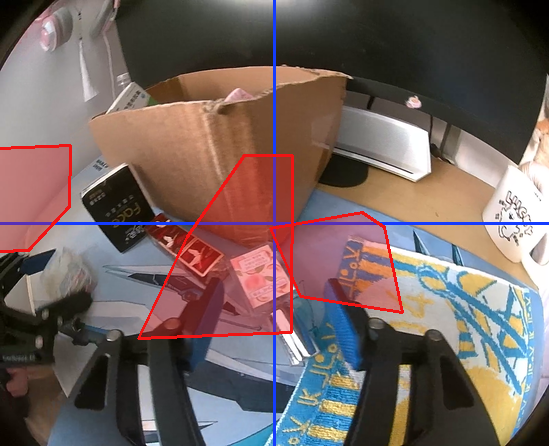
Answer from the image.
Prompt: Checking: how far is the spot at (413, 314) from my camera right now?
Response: I'd estimate 111 mm.

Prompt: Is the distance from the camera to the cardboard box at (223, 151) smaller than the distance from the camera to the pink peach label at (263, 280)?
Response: Yes.

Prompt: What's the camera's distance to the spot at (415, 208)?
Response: Roughly 185 mm from the viewpoint.

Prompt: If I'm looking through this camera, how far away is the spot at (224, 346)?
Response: Around 109 mm.

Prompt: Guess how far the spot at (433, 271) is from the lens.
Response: About 132 mm from the camera.

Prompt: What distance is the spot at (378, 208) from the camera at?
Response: Close to 184 mm.

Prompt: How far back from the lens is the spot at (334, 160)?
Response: Estimated at 236 mm.

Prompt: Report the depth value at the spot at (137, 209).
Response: It's 149 mm away.

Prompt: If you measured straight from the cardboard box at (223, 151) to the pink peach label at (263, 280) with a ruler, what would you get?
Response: My estimate is 70 mm.

